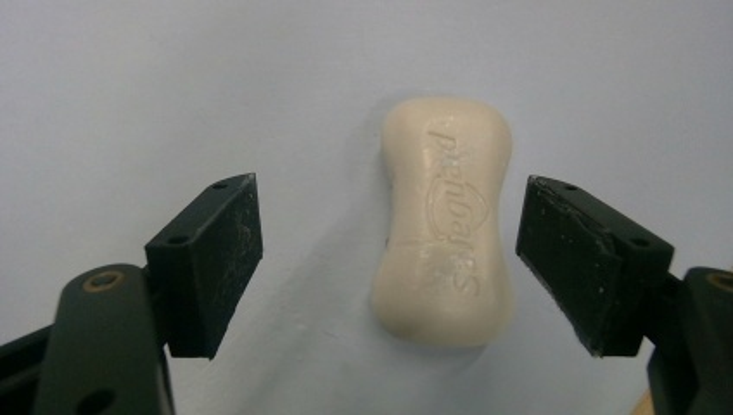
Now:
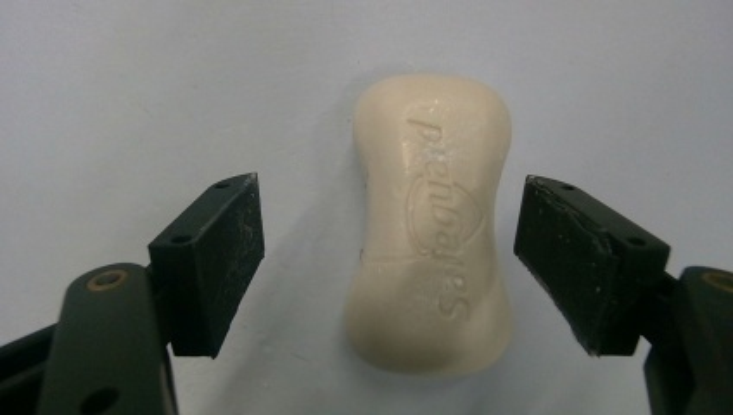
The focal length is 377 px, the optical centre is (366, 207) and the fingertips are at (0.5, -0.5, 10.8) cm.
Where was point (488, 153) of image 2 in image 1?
[493, 160]
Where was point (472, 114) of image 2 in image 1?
[481, 129]
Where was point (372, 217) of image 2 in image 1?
[397, 210]
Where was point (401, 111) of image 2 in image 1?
[423, 125]
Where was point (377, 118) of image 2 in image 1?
[403, 130]
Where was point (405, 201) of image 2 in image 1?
[426, 197]
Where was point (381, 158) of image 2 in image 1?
[405, 162]
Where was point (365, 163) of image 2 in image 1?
[392, 167]
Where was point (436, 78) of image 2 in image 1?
[451, 100]
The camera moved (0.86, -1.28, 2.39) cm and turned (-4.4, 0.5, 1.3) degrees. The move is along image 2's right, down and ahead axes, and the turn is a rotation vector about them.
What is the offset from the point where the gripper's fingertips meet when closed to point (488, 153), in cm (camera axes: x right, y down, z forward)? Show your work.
Match in image 1: (493, 160)
Lens distortion: small
Corrected for the turn = (493, 160) rotated by (4.4, -0.5, -1.3) degrees = (490, 128)
Disparity in y = 128 - 153 = -25 px
Pixels from centre = 128 - 207 = -79 px
Depth = (focal length * move down - pixels from centre * move ahead) / disparity = (377 * (-1.28) - (-79) * 2.39) / (-25) = (-482.56 - (-188.81)) / (-25) = -293.75 / (-25) = 11.8 cm
Right of the camera = (x - centre x) * depth / focal length = (488 - 366) * 11.8 / 377 = 3.8 cm
Down from the camera = (y - centre y) * depth / focal length = (153 - 207) * 11.8 / 377 = -1.7 cm
From the fingertips = (right, down, depth) - fingertips = (3.8, -1.7, 11.8) - (0.5, -0.5, 10.8) = (3.3, -1.2, 1.0) cm
Between the fingers? maybe
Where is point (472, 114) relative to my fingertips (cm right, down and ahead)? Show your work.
Match in image 1: (481, 129)
Lens distortion: small
Corrected for the turn = (481, 129) rotated by (4.4, -0.5, -1.3) degrees = (477, 96)
Disparity in y = 96 - 114 = -18 px
Pixels from centre = 96 - 207 = -111 px
Depth = (focal length * move down - pixels from centre * move ahead) / disparity = (377 * (-1.28) - (-111) * 2.39) / (-18) = (-482.56 - (-265.29)) / (-18) = -217.27 / (-18) = 12.1 cm
Right of the camera = (x - centre x) * depth / focal length = (472 - 366) * 12.1 / 377 = 3.4 cm
Down from the camera = (y - centre y) * depth / focal length = (114 - 207) * 12.1 / 377 = -3.0 cm
From the fingertips = (right, down, depth) - fingertips = (3.4, -3.0, 12.1) - (0.5, -0.5, 10.8) = (2.9, -2.5, 1.3) cm
Between the fingers? no
